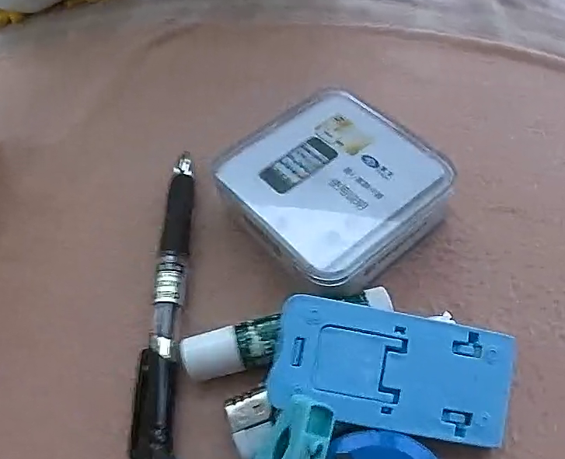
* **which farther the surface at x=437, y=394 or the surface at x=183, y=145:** The surface at x=183, y=145
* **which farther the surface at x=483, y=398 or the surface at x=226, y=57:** The surface at x=226, y=57
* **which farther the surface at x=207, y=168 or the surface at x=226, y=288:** The surface at x=207, y=168
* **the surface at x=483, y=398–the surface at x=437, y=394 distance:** 1.5 cm
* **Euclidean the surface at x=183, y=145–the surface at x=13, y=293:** 10.4 cm
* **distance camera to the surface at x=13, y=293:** 19.0 cm
